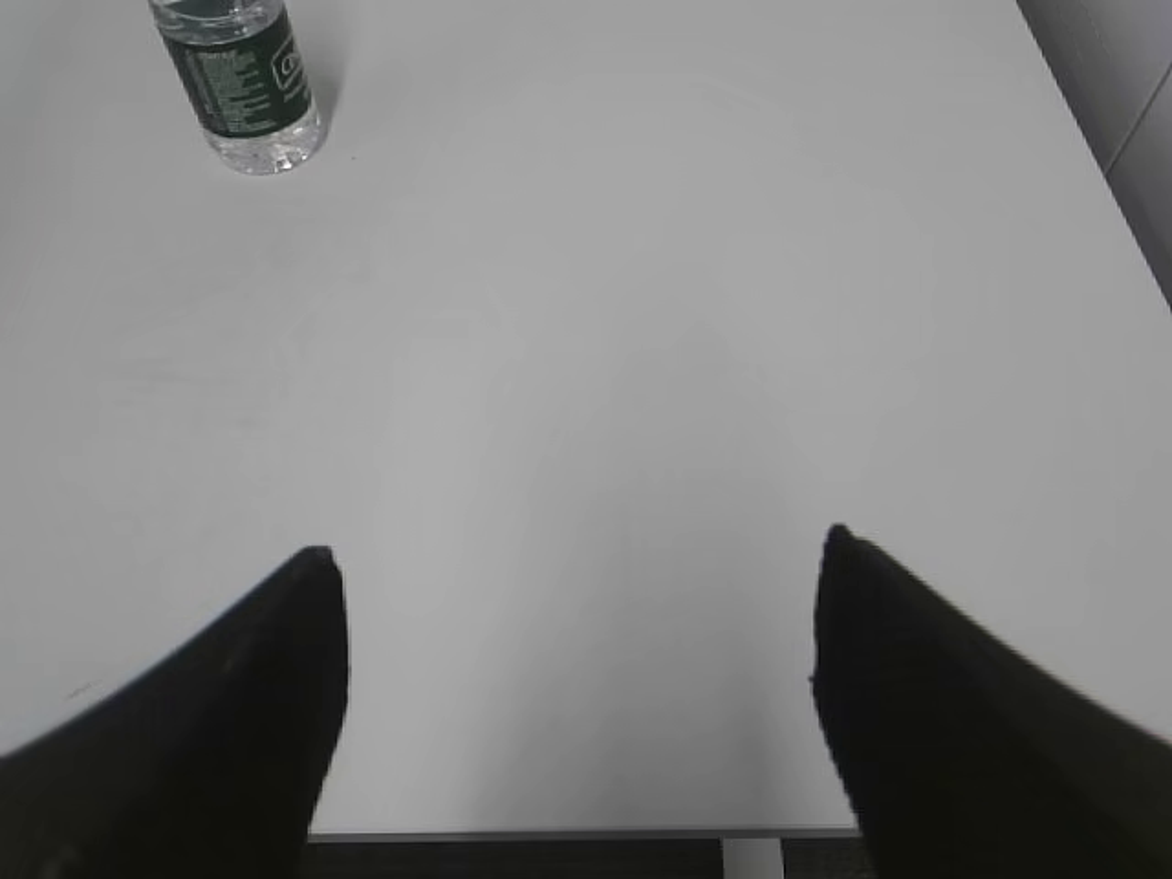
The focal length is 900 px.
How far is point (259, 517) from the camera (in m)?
0.37
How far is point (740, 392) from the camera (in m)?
0.41
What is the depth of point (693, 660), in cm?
33.8
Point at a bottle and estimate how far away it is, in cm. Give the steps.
Pixel: (240, 83)
Opposite edges: (187, 96), (301, 57)
Size in pixels = sqrt((301 - 187)^2 + (96 - 57)^2) = 120 px
Real size ≈ 5.9 cm
Distance = focal length * real size / size in pixels = 900 * 5.9 / 120 = 44.2 cm
